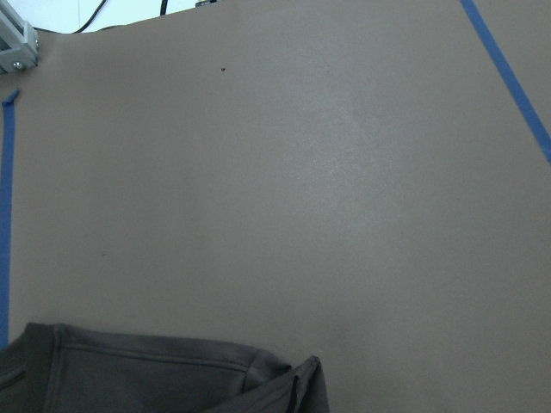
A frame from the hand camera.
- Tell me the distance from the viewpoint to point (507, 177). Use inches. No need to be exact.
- That's 11 inches.
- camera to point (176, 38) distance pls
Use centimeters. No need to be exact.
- Its depth is about 35 centimeters.
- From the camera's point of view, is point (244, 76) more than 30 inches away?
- no
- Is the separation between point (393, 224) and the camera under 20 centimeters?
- no
